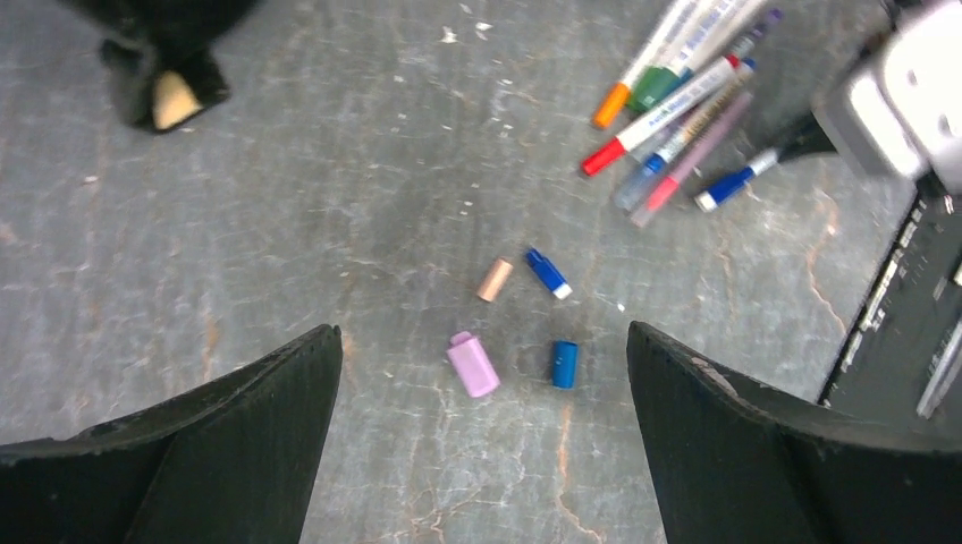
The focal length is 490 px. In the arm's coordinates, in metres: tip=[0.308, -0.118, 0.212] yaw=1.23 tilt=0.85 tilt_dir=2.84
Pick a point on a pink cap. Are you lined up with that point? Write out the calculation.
Pink cap: at (465, 354)
Where the gripper would land if lowered vertically: (497, 291)
Offset right in the image ≈ -0.021 m
Offset up in the image ≈ -0.042 m
Image right, in the arm's axes = (cos(yaw), sin(yaw)) = (cos(1.23), sin(1.23)) = (0.334, 0.942)
Image up, in the arm's axes = (-sin(yaw), cos(yaw)) = (-0.942, 0.334)
Move = offset right × image right + offset up × image up = -0.021 × (0.334, 0.942) + (-0.042) × (-0.942, 0.334) = (0.033, -0.034) m
Goal = tip + move = (0.308, -0.118) + (0.033, -0.034) = (0.341, -0.152) m
Length of the move = √(0.033² + (-0.034)²) = 0.047 m
Lined up (within 0.02 m)? 0.047 ≥ 0.02, so no
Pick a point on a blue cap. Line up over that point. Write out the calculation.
Blue cap: at (566, 350)
Where the gripper would land if lowered vertically: (497, 291)
Offset right in the image ≈ 0.049 m
Offset up in the image ≈ -0.041 m
Image right, in the arm's axes = (cos(yaw), sin(yaw)) = (cos(1.23), sin(1.23)) = (0.334, 0.942)
Image up, in the arm's axes = (-sin(yaw), cos(yaw)) = (-0.942, 0.334)
Move = offset right × image right + offset up × image up = 0.049 × (0.334, 0.942) + (-0.041) × (-0.942, 0.334) = (0.055, 0.032) m
Goal = tip + move = (0.308, -0.118) + (0.055, 0.032) = (0.363, -0.086) m
Length of the move = √(0.055² + 0.032²) = 0.064 m
Lined up before the move (within 0.02 m)? 0.064 ≥ 0.02, so no
